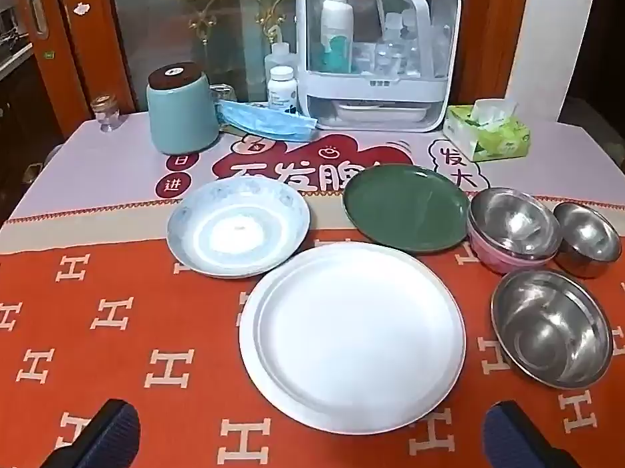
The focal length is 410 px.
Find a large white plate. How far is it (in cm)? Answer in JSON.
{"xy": [351, 336], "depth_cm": 42.0}
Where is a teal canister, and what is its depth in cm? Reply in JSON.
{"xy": [184, 125], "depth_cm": 59.8}
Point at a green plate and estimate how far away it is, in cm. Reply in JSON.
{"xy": [411, 209], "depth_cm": 54.0}
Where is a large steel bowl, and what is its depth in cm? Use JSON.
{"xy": [549, 324], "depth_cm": 41.5}
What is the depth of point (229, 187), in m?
0.54
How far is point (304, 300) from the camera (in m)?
0.45
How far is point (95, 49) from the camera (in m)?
0.65
